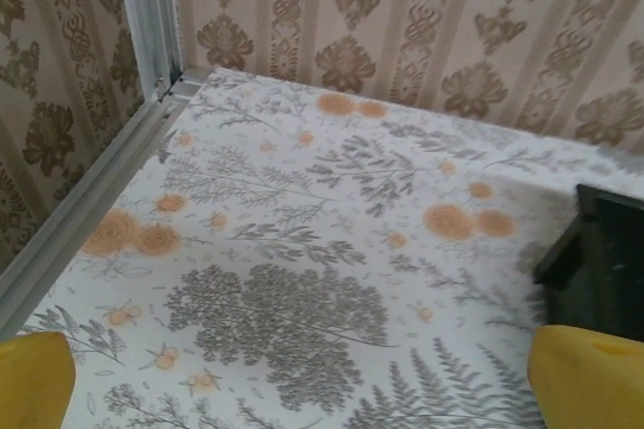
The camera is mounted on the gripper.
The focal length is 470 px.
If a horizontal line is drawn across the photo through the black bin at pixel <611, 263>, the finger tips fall below it.
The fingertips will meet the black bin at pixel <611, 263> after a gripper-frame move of 7 inches to the right, 4 inches down and 6 inches forward.
